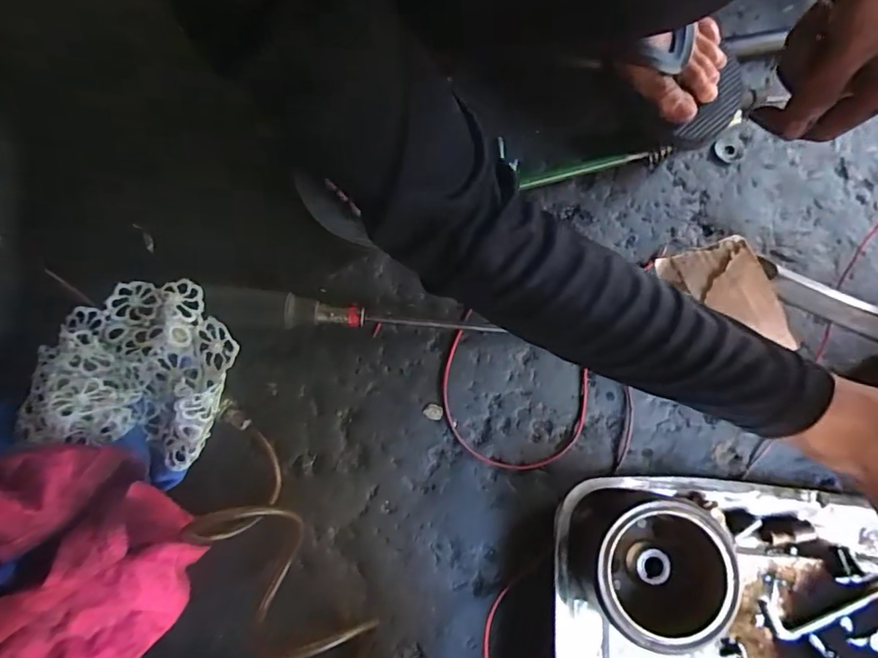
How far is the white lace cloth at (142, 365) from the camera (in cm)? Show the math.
Edge pixels: (31, 376), (226, 376)
True span: about 16.1 cm
Apparent span = 226 - 31 = 195 px
Focal length: about 520 px
Depth = focal length * true span / apparent span = 520 * 16.1 / 195 = 42.9 cm
